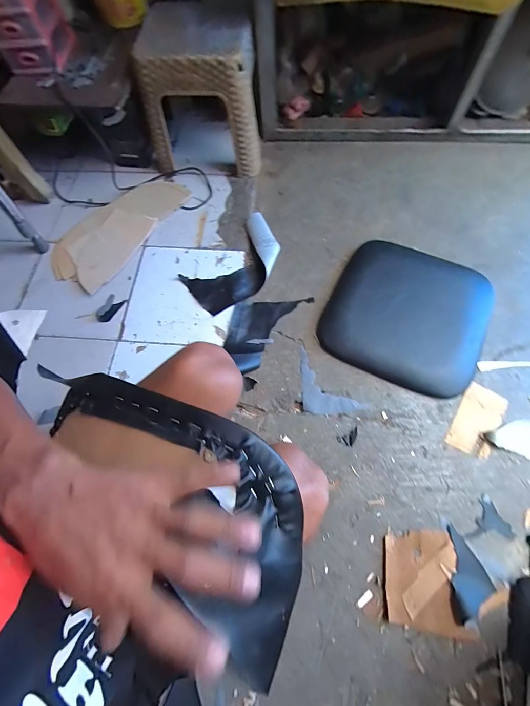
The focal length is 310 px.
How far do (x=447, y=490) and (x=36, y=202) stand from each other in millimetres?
1314

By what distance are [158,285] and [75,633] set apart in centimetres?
71.7

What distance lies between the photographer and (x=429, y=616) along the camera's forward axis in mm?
553

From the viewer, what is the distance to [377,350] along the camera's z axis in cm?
73.2

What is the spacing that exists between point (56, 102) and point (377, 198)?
34.61 inches

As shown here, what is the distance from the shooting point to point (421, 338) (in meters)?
0.724

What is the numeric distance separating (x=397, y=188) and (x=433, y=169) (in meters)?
0.136

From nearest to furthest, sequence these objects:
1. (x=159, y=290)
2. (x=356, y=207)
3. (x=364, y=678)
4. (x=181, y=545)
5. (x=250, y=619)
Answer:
(x=181, y=545) < (x=250, y=619) < (x=364, y=678) < (x=159, y=290) < (x=356, y=207)

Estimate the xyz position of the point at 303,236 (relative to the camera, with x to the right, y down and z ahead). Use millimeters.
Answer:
(111, -338, 889)

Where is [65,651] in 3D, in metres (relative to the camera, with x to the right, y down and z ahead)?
(-0.167, 0.250, 0.265)

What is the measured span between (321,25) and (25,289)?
1101mm

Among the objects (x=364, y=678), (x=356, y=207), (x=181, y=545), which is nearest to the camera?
(x=181, y=545)

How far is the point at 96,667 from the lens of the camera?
0.288 meters

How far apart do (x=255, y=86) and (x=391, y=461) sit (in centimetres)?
118.1

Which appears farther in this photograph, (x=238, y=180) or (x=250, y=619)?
(x=238, y=180)

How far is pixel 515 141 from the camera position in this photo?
0.954 metres

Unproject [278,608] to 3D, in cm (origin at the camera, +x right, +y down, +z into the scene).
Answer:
(1.3, 25.2, 31.1)

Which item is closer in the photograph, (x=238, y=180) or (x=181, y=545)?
(x=181, y=545)

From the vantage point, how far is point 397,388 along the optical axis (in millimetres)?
711

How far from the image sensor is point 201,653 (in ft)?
0.644

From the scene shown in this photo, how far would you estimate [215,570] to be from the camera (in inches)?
8.56

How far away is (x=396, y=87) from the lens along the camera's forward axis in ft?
3.123

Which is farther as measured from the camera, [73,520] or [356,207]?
[356,207]
